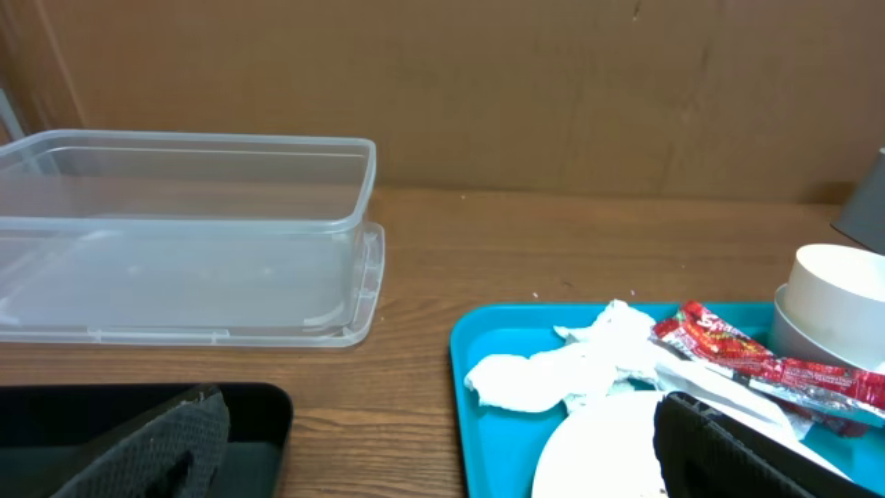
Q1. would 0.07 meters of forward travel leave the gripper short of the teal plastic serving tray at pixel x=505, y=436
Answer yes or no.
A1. Yes

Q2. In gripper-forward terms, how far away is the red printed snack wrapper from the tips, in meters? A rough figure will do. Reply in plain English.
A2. Looks like 0.14 meters.

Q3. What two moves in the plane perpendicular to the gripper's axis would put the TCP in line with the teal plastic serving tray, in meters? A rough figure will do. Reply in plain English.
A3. Go 0.04 meters right and 0.16 meters down.

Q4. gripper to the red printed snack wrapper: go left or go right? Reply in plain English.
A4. I'm going with right.

